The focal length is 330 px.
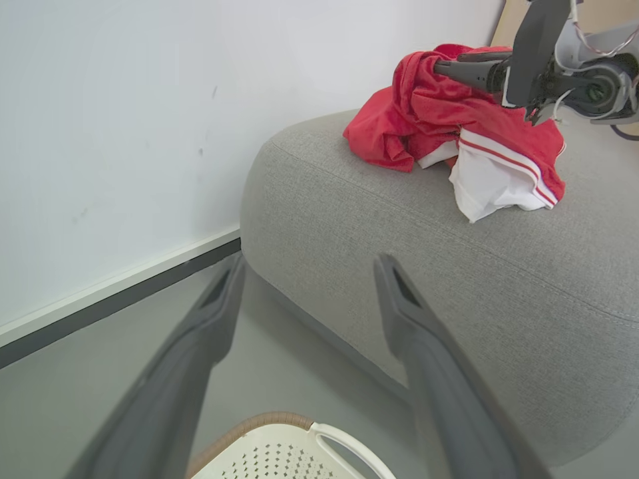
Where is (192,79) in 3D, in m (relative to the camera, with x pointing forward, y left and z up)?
(0.479, 0.190, 0.241)

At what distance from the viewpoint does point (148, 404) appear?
0.059 m

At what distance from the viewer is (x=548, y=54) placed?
257 mm

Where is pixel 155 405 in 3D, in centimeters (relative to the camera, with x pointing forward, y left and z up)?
(5.9, 3.2, -3.2)

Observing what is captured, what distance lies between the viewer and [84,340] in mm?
488

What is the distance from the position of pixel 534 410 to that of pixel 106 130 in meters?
0.604

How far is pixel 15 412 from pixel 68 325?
0.136 meters

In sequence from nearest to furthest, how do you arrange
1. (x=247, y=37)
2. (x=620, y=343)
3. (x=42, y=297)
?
(x=620, y=343) < (x=42, y=297) < (x=247, y=37)

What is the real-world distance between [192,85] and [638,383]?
64.1 cm

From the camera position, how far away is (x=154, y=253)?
1.835 feet

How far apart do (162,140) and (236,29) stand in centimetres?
20.7

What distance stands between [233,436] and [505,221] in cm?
35.3

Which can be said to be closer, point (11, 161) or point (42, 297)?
point (11, 161)

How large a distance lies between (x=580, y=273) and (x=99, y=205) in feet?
1.944

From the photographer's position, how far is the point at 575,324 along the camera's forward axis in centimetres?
28.8

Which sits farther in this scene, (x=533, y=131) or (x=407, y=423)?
(x=407, y=423)

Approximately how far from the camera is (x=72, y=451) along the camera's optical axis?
0.365 metres

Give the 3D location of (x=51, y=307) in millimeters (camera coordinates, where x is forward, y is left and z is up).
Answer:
(449, 401, -101)

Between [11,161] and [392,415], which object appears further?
[392,415]

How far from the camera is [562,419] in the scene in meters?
0.303

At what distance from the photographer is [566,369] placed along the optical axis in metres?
0.290

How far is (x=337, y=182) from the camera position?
0.403m

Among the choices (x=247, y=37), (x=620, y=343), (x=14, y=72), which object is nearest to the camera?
(x=620, y=343)
